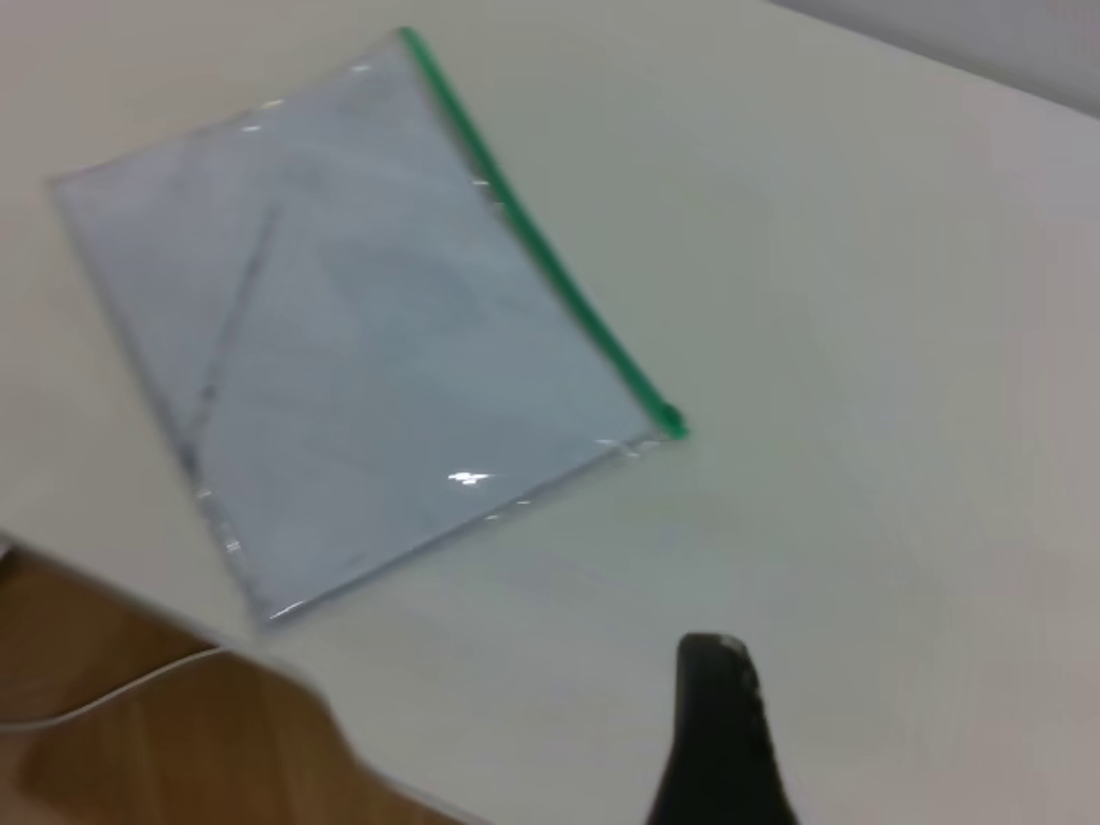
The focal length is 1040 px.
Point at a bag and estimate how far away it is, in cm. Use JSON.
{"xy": [361, 310], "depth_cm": 57.0}
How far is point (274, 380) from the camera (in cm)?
54.2
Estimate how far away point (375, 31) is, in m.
0.688
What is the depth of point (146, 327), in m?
0.554
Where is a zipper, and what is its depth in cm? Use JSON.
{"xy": [542, 250], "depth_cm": 60.1}
